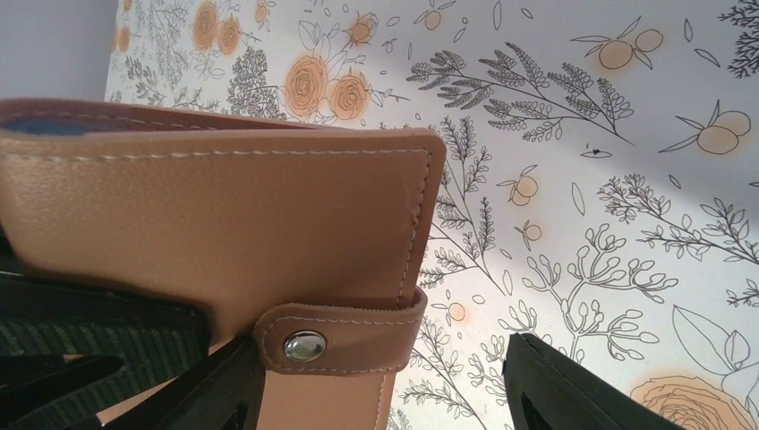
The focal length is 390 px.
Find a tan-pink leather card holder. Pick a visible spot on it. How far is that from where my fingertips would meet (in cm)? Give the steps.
Where the fingertips would meet: pixel (388, 355), depth ≈ 9.5 cm
Tan-pink leather card holder: pixel (254, 219), depth ≈ 7.0 cm
Forward = object depth - fingertip depth = 7.0 - 9.5 = -2.5 cm
Right of the fingertips ≈ -2.5 cm
Down from the fingertips ≈ -3.4 cm
Straight-line distance = √(forward² + right² + down²) = √((-2.5)² + (-2.5)² + (-3.4)²) = 4.9 cm
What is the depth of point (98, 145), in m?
0.06
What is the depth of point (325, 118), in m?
0.24
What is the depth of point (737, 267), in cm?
12.9
